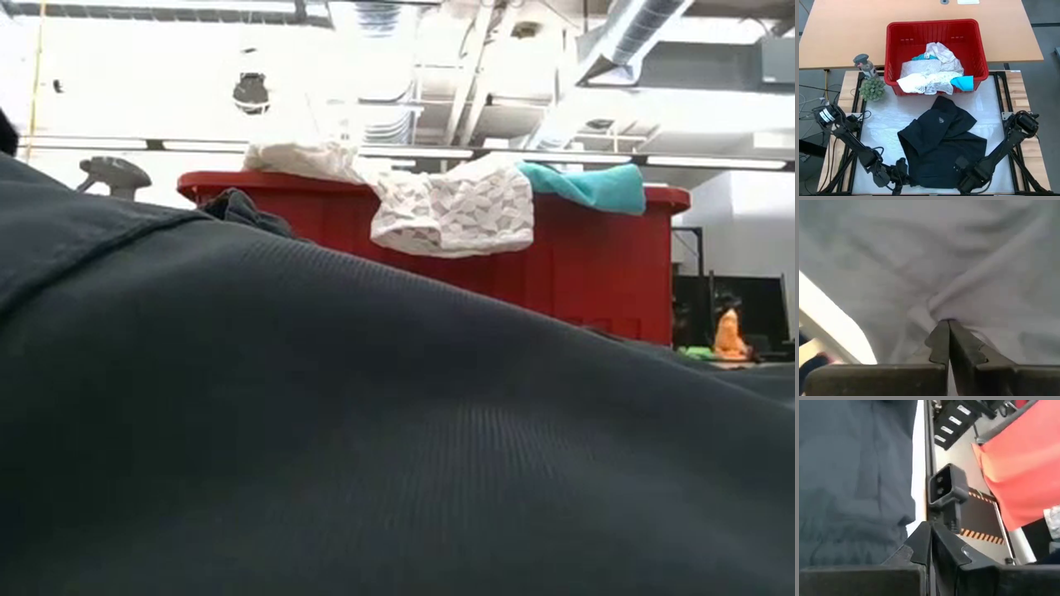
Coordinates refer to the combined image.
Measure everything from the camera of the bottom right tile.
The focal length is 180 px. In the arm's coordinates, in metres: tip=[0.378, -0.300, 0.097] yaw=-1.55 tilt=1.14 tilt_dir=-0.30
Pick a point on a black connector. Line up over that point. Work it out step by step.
Black connector: at (947, 489)
Going straight down, the gripper lands at: (874, 567)
Error right in the picture ≈ 0.059 m
Error up in the picture ≈ 0.091 m
Picture right, in the arm's axes = (cos(yaw), sin(yaw)) = (cos(-1.55), sin(-1.55)) = (0.021, -1.000)
Picture up, in the arm's axes = (-sin(yaw), cos(yaw)) = (1.000, 0.021)
Move = error right × picture right + error up × picture up = 0.059 × (0.021, -1.000) + 0.091 × (1.000, 0.021) = (0.092, -0.057) m
Target = tip + move = (0.378, -0.300) + (0.092, -0.057) = (0.470, -0.357) m
Length of the move = √(0.092² + (-0.057)²) = 0.108 m
Lined up to begin with (within 0.02 m)? 0.108 ≥ 0.02, so no
